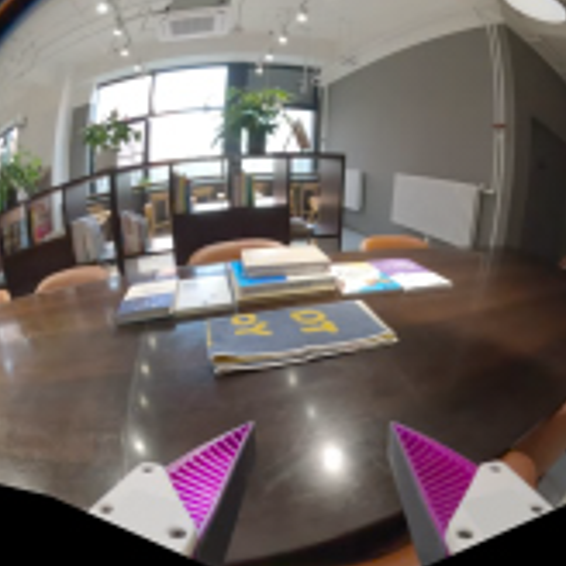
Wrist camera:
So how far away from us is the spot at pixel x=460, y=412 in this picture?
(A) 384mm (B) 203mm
(A)
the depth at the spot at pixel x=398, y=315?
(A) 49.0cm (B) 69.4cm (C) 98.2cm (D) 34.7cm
(B)
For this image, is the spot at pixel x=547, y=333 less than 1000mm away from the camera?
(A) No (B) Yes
(B)
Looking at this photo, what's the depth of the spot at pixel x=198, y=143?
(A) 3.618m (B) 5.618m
(B)
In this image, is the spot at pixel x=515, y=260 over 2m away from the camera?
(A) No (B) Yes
(A)
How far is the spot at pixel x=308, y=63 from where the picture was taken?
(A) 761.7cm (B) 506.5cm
(B)
